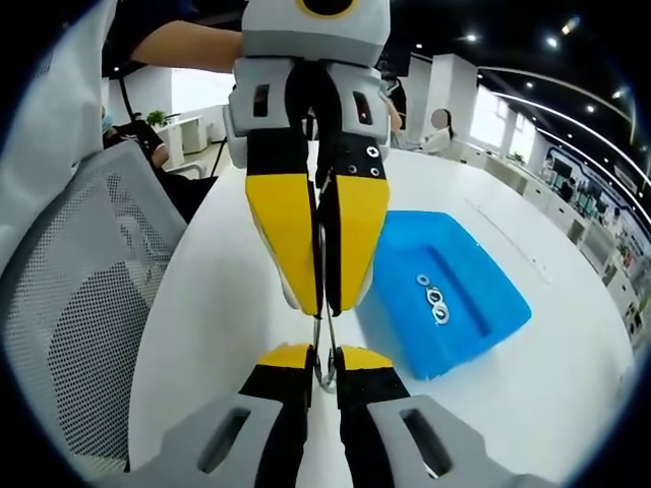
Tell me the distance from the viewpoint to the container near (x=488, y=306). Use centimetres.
Approx. 17.5 cm
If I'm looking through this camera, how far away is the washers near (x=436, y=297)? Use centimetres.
Approx. 19.8 cm
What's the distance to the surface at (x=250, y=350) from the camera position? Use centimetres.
Approx. 14.6 cm
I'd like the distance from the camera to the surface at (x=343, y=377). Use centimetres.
Approx. 7.5 cm
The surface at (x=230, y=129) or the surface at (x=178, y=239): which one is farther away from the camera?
The surface at (x=178, y=239)
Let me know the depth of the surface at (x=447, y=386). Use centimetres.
Approx. 12.8 cm
